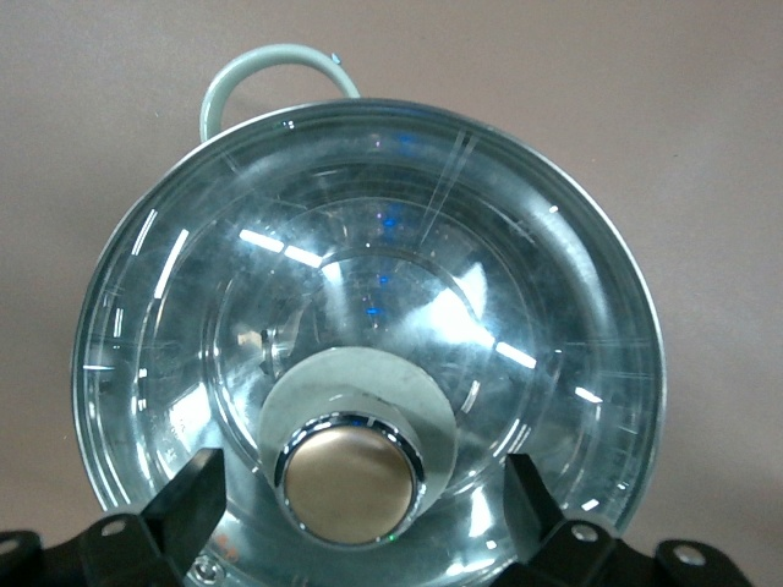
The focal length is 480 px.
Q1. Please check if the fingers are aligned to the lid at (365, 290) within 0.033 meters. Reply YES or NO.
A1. NO

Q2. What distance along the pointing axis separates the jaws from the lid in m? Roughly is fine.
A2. Around 0.05 meters

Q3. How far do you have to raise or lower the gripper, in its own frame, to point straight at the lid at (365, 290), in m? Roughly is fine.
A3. Up: 0.06 meters

